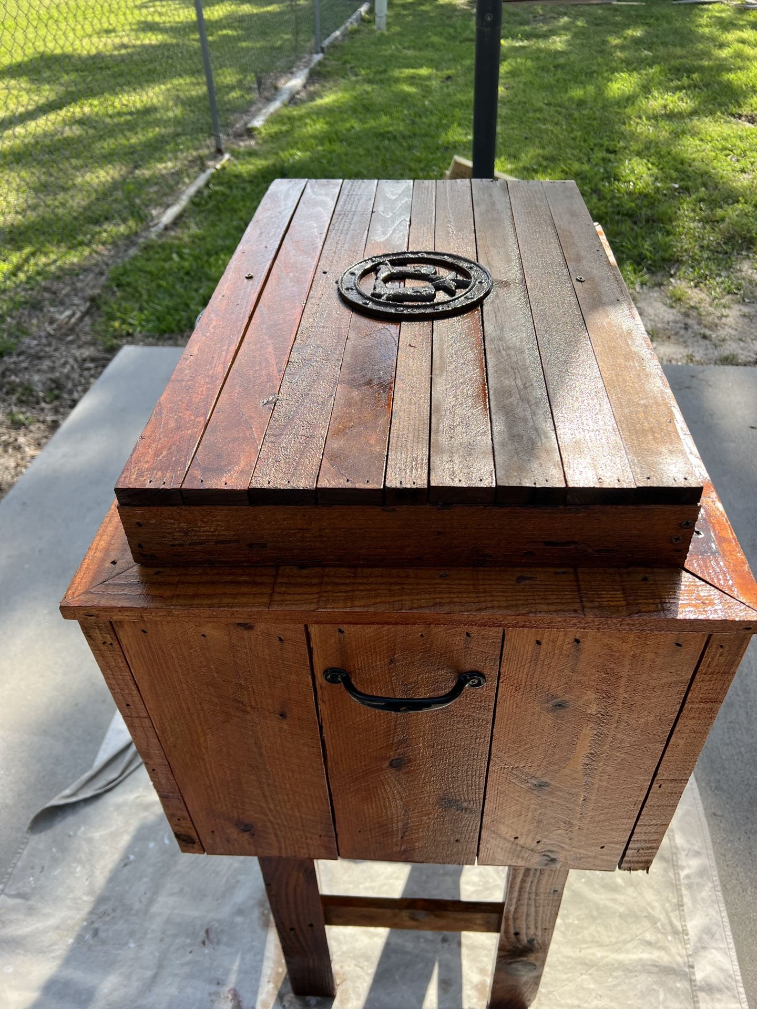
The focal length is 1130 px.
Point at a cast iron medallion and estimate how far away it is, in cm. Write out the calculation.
Position in the image: (422, 290)
Opposite edges: (339, 288), (491, 284)
Size in the image = sqrt((491 - 339)^2 + (288 - 284)^2) = 152 px
Real size ≈ 15.5 cm
Depth = focal length * real size / size in the image = 1130 * 15.5 / 152 = 115.2 cm
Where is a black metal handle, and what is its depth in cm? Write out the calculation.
Position in the image: (403, 702)
Opposite edges: (327, 682), (480, 686)
Size in the image = sqrt((480 - 327)^2 + (686 - 682)^2) = 153 px
Real size ≈ 12.6 cm
Depth = focal length * real size / size in the image = 1130 * 12.6 / 153 = 93.1 cm
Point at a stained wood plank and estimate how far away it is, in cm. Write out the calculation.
Position in the image: (407, 537)
Opposite edges: (128, 537), (689, 533)
Size in the image = sqrt((689 - 128)^2 + (537 - 533)^2) = 561 px
Real size ≈ 45.4 cm
Depth = focal length * real size / size in the image = 1130 * 45.4 / 561 = 91.4 cm
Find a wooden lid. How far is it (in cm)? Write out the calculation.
Position in the image: (415, 378)
Opposite edges: (173, 378), (653, 357)
Size in the image = sqrt((653 - 173)^2 + (378 - 357)^2) = 480 px
Real size ≈ 43.2 cm
Depth = focal length * real size / size in the image = 1130 * 43.2 / 480 = 101.7 cm
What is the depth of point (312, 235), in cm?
128.3
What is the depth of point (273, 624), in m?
0.915
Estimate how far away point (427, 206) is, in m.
1.358
